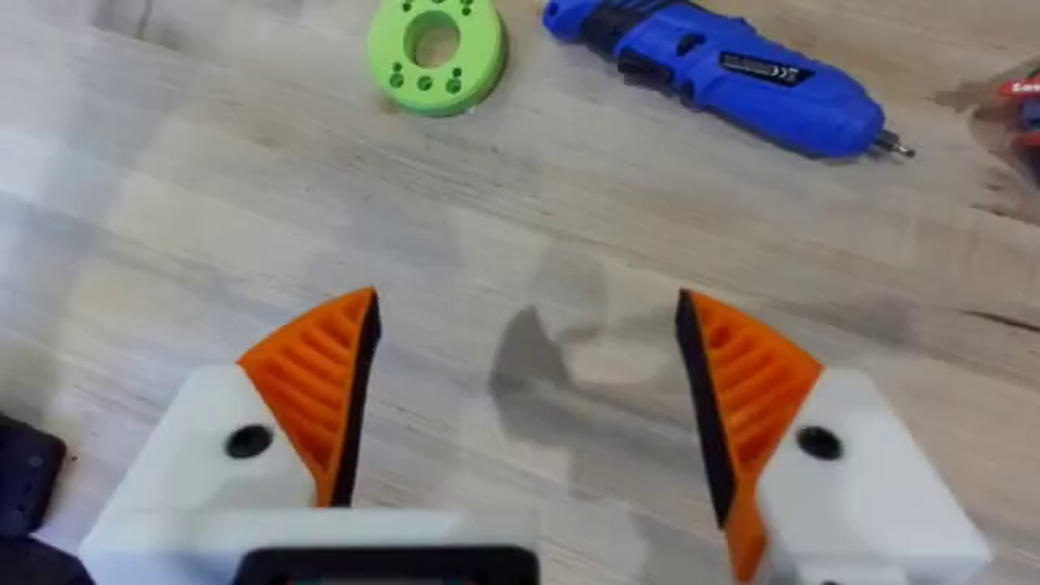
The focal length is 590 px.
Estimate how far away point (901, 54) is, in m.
0.36
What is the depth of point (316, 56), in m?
0.41
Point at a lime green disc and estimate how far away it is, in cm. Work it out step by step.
Location: (439, 90)
Edges: (369, 57), (502, 57)
Size in the image = 502 - 369 = 133 px
Physical size ≈ 8.7 cm
Distance = focal length · physical size / size in the image = 590 · 8.7 / 133 = 38.6 cm
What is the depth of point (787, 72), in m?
0.33
